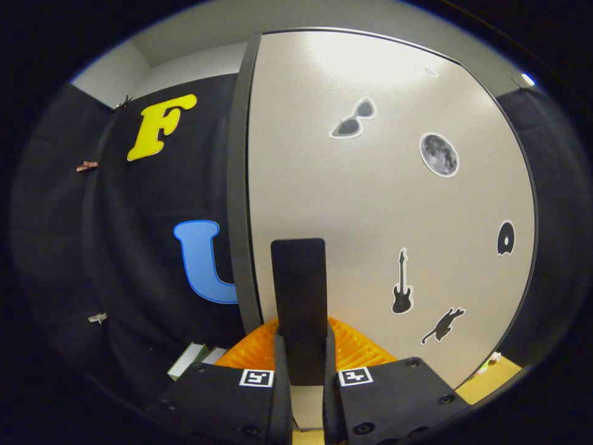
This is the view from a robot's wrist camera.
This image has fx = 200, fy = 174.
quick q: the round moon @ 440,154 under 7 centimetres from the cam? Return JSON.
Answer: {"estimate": false}
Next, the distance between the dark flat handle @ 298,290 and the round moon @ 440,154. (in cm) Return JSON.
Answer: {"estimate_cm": 16.8}
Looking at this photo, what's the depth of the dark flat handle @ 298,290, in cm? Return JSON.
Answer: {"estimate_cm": 10.1}
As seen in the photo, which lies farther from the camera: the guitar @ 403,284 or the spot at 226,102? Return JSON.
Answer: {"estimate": "spot at 226,102"}
